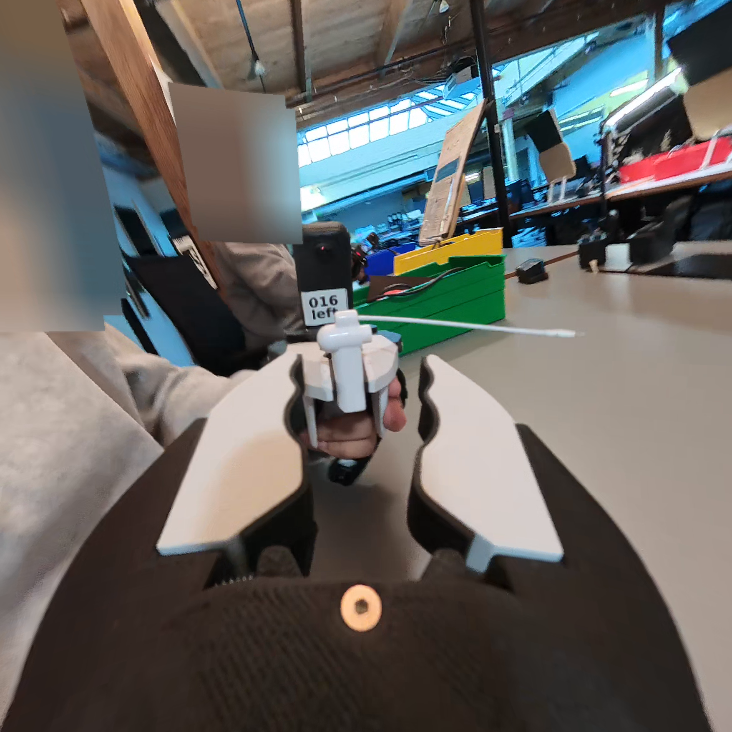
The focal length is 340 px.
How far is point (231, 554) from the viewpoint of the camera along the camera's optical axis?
61 millimetres

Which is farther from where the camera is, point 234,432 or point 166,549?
point 234,432

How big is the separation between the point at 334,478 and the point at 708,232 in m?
2.47

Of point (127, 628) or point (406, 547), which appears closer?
point (127, 628)

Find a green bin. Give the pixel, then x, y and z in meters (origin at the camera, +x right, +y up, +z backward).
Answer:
(439, 296), at (0.114, 0.109, -0.528)

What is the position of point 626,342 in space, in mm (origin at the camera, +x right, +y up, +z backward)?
(293, 27, -382)

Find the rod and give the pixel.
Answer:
(483, 327)

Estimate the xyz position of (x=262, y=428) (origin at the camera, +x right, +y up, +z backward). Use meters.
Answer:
(-0.028, -0.017, -0.088)

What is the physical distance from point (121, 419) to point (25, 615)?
13.1 cm

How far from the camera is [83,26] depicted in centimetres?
299.1

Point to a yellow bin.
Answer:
[448, 246]

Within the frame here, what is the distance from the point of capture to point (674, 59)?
148.4 cm

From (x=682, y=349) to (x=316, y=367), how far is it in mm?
379

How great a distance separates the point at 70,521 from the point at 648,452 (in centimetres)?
39.0

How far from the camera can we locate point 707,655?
134mm

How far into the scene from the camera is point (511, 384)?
0.38 metres

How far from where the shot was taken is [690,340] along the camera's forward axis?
13.64 inches

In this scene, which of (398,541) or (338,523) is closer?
(398,541)

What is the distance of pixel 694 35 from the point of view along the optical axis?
137.5 centimetres

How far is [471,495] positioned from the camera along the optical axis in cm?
7.2
